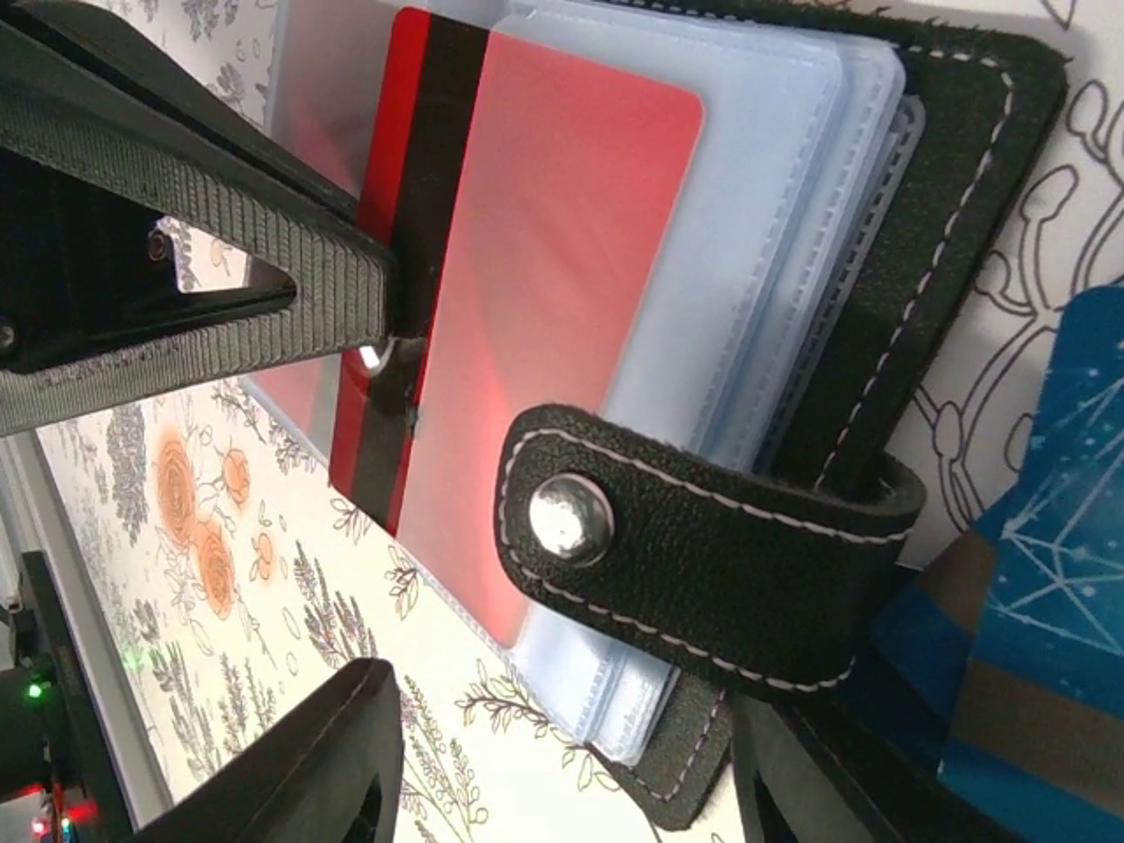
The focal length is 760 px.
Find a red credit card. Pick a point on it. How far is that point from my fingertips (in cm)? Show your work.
Where the fingertips would meet: pixel (577, 696), depth ≈ 9.5 cm
Red credit card: pixel (524, 237), depth ≈ 10.4 cm
Forward = object depth − fingertip depth = 10.4 − 9.5 = 0.9 cm
Right of the fingertips ≈ -0.7 cm
Down from the fingertips ≈ -6.0 cm
Total distance = √(forward² + right² + down²) = √(0.9² + (-0.7)² + (-6.0)²) = 6.1 cm
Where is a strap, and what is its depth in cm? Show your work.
Position in the image: (726, 569)
Edge pixels: (495, 524), (889, 589)
Span in pixels = √((889 − 495)² + (589 − 524)²) = 399 px
True span ≈ 4.1 cm
Distance = focal length × true span / span in pixels = 760 × 4.1 / 399 = 7.8 cm
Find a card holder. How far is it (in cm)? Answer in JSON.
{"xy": [984, 78], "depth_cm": 7.0}
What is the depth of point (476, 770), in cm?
14.3
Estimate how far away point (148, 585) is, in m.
0.293
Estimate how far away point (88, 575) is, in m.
0.376
